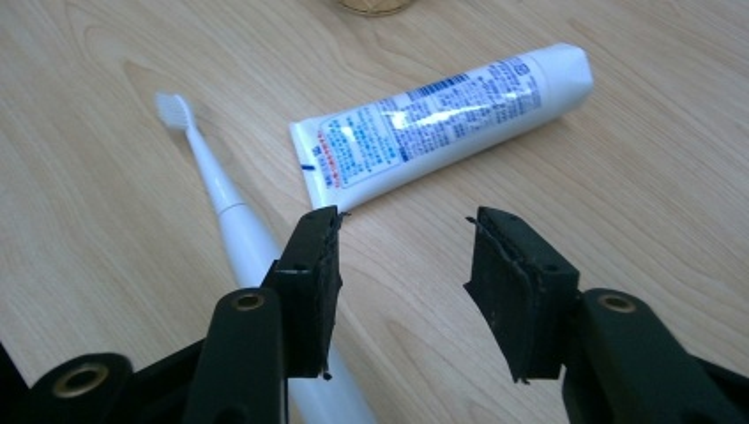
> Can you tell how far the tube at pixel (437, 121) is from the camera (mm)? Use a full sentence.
The tube at pixel (437, 121) sits 188 mm from the camera.
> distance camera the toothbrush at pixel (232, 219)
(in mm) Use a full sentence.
The toothbrush at pixel (232, 219) appears at a camera distance of 179 mm.
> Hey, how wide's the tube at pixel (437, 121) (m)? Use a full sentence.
The estimated width of the tube at pixel (437, 121) is 0.040 m.
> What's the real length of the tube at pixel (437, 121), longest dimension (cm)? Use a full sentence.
In real life, the tube at pixel (437, 121) is about 15.5 cm long.
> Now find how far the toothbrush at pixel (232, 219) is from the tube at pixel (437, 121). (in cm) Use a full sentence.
distance from the tube at pixel (437, 121) to the toothbrush at pixel (232, 219) is roughly 10.9 cm
